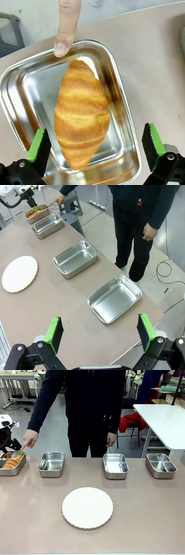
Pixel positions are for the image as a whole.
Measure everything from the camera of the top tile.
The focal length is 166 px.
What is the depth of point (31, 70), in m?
0.204
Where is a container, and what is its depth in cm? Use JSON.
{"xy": [124, 111], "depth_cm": 17.2}
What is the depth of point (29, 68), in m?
0.195
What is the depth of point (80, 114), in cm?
17.7
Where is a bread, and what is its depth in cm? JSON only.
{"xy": [80, 114], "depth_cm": 17.7}
